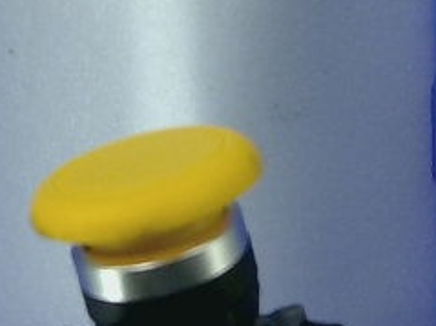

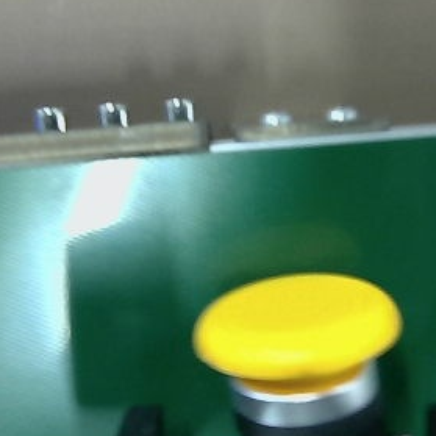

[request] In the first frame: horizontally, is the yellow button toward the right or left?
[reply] Left
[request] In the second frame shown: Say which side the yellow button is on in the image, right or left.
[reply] Right
